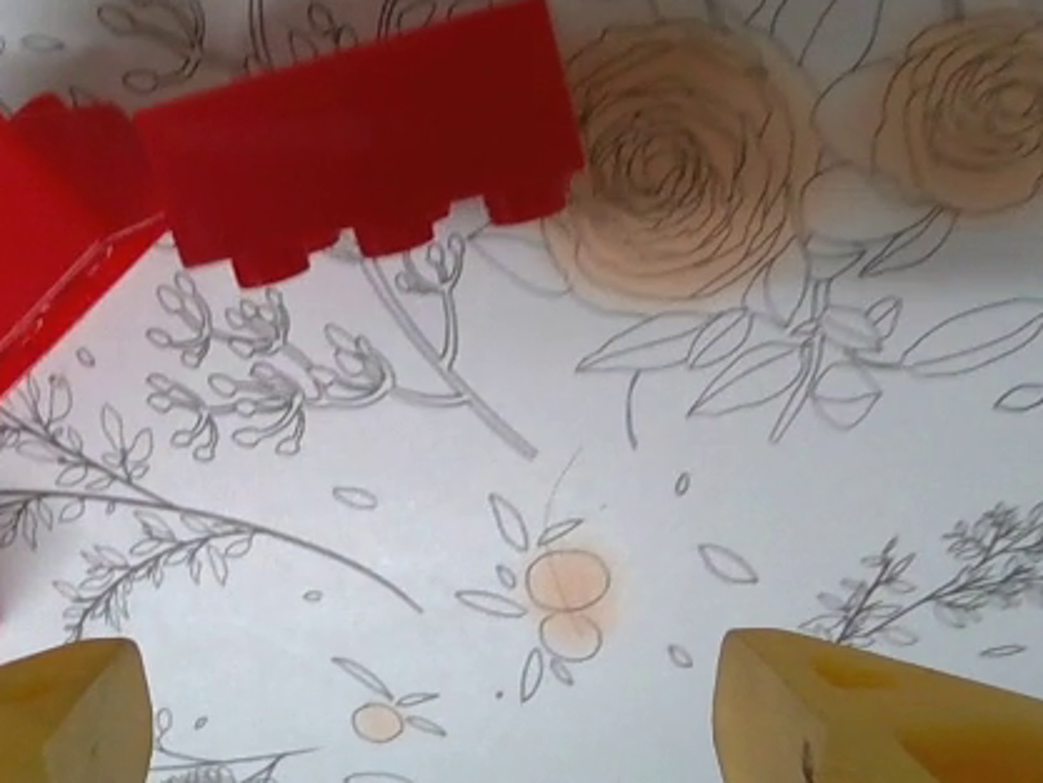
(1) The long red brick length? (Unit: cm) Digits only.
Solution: 4.7
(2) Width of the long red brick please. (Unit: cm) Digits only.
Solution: 2.4
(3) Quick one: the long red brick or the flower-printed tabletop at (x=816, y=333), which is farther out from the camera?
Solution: flower-printed tabletop
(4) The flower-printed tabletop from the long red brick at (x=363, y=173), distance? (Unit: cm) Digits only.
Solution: 7.1
